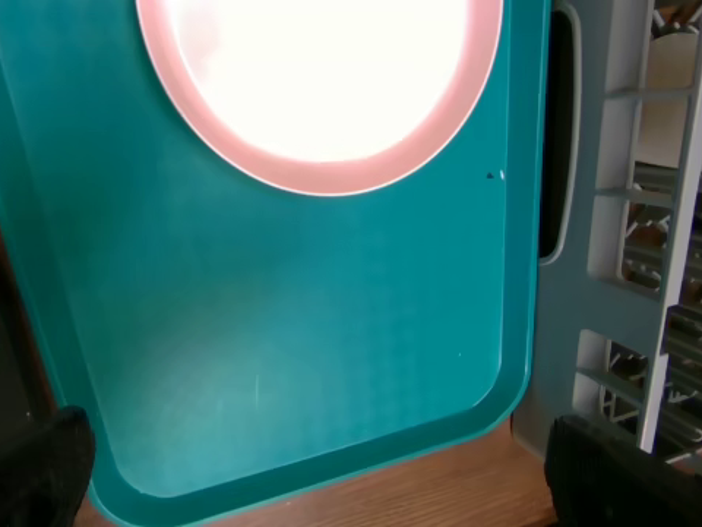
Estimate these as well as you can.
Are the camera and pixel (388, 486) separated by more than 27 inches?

No.

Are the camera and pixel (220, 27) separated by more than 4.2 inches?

Yes.

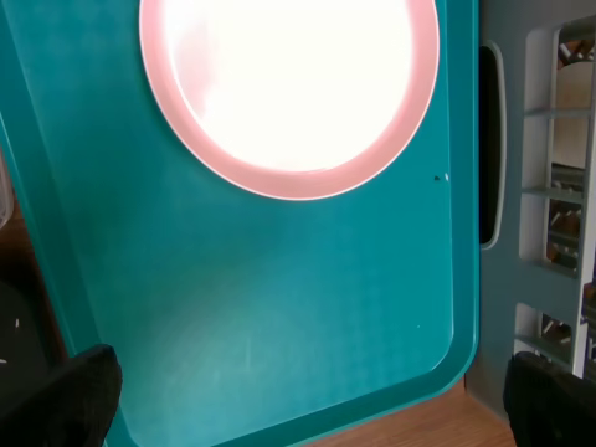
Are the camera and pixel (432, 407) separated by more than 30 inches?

No.

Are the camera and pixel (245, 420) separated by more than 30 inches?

No.

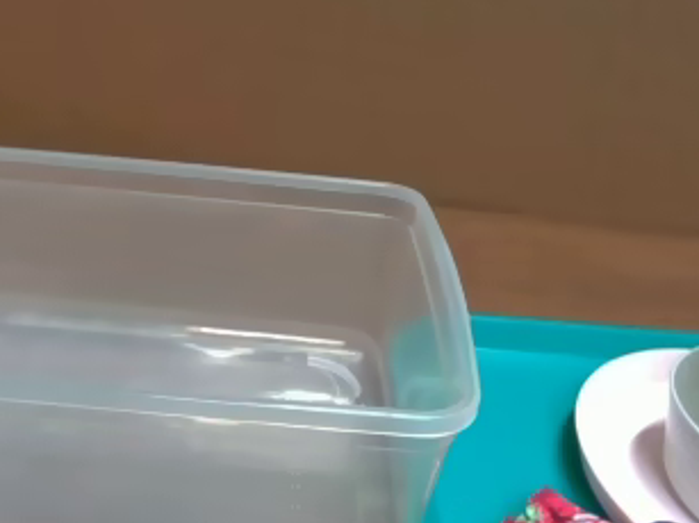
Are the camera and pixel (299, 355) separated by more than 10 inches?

Yes.

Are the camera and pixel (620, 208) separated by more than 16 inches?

Yes.

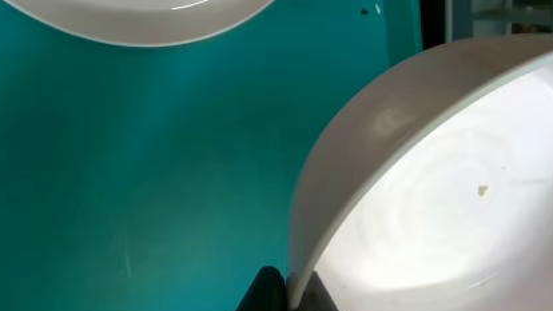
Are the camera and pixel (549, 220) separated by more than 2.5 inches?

Yes.

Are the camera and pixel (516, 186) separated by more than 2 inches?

Yes.

